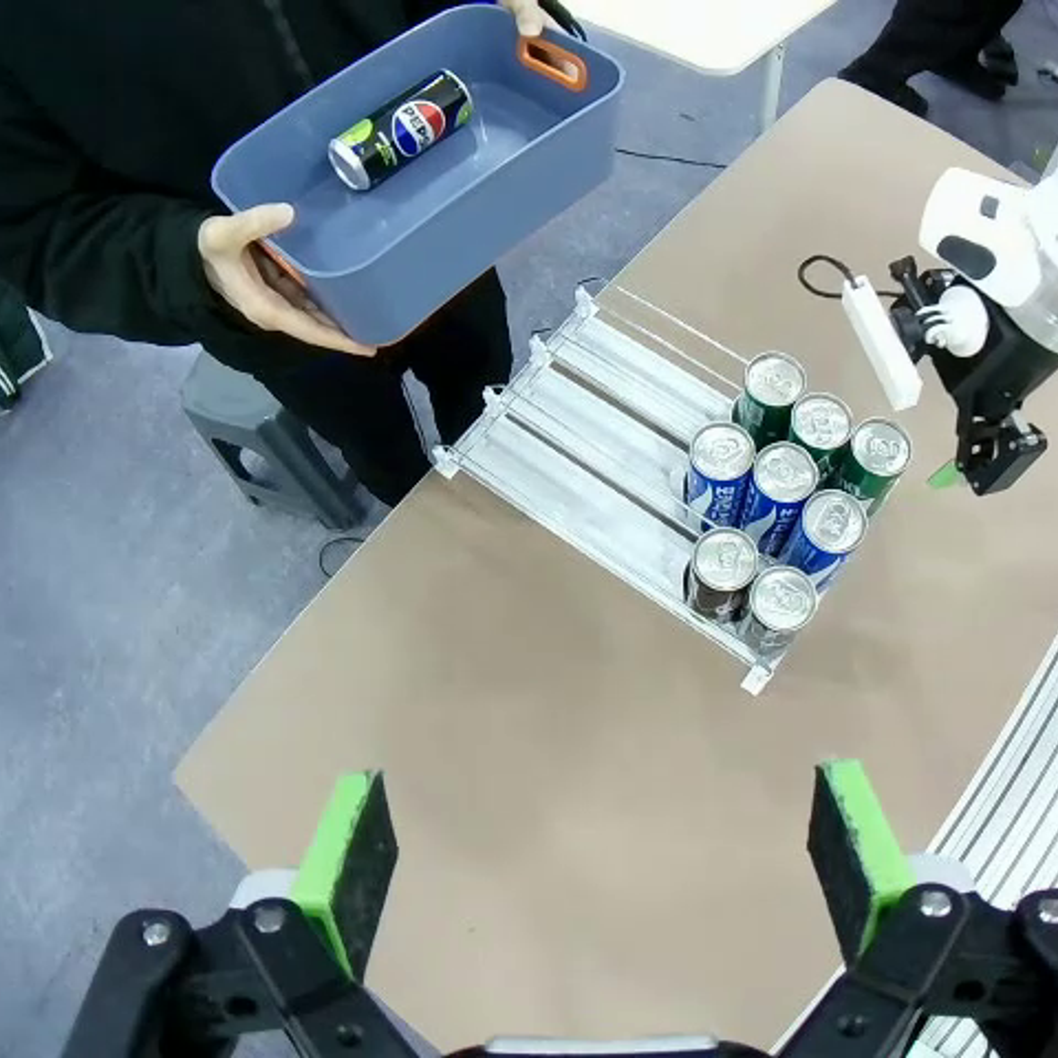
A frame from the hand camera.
what depth is the dark can at pixel [724, 556] at
Tell me briefly. The camera is 60.3 cm from the dark can at pixel [724, 556].
Determine the physical width of the dark can at pixel [724, 556]. Tell me briefly. My estimate is 4.7 cm.
